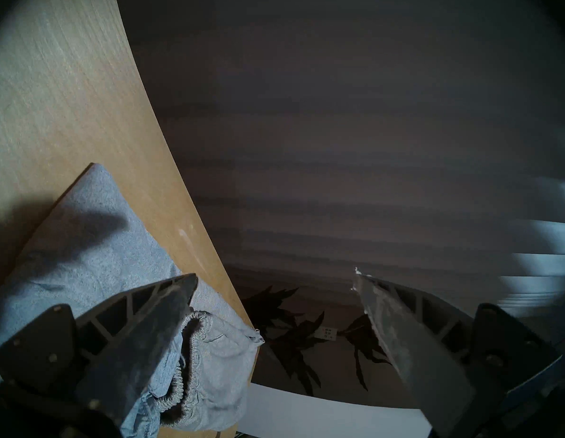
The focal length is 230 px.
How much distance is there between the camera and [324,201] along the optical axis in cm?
95.0

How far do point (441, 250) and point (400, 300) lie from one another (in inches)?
46.36

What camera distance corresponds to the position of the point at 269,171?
2.959 feet

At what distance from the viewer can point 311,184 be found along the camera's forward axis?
35.56 inches

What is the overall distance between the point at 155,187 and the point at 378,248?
104.7 cm

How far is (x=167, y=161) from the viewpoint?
0.270 metres

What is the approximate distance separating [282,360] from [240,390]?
84.9cm

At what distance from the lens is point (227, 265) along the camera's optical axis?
1.484 m

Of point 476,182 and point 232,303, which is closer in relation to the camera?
point 232,303

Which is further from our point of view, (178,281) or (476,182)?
(476,182)

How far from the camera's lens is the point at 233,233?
1.230 metres

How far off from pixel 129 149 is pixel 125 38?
108mm

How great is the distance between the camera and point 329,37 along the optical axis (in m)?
0.547

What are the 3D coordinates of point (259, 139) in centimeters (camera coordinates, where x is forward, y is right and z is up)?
(81.4, -8.3, 28.5)

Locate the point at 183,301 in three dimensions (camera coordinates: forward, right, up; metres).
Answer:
(0.099, -0.044, -0.037)

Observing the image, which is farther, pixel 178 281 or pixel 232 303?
pixel 232 303

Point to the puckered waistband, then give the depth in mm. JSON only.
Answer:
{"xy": [187, 368], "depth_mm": 265}

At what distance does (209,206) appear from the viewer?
111.4cm
